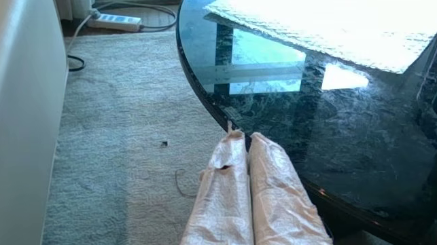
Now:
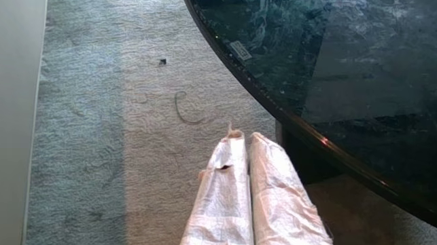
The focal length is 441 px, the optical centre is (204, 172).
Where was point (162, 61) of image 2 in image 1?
[163, 143]
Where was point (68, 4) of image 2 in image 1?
[81, 95]
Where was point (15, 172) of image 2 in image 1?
[33, 225]
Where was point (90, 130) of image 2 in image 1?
[96, 202]
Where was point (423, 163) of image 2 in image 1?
[383, 196]
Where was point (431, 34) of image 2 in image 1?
[386, 102]
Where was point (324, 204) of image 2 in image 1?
out of view
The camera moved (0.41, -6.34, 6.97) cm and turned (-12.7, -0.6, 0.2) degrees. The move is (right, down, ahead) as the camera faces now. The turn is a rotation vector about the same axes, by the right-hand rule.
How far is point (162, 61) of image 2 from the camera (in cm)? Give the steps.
In image 1: (163, 143)
Lens distortion: small
Corrected for the turn = (163, 143) rotated by (12.7, 0.6, -0.2) degrees = (166, 42)
Disparity in y = 42 - 61 = -19 px
Pixels from centre = 42 - 172 = -130 px
Depth = (focal length * move down - pixels from centre * move ahead) / disparity = (441 * (-6.34) - (-130) * 6.97) / (-19) = (-2795.94 - (-906.1)) / (-19) = -1889.84 / (-19) = 99.5 cm
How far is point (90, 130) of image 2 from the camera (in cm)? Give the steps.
In image 1: (96, 202)
Lens distortion: small
Corrected for the turn = (96, 202) rotated by (12.7, 0.6, -0.2) degrees = (100, 104)
Disparity in y = 104 - 130 = -26 px
Pixels from centre = 104 - 172 = -68 px
Depth = (focal length * move down - pixels from centre * move ahead) / disparity = (441 * (-6.34) - (-68) * 6.97) / (-26) = (-2795.94 - (-473.96)) / (-26) = -2321.98 / (-26) = 89.3 cm
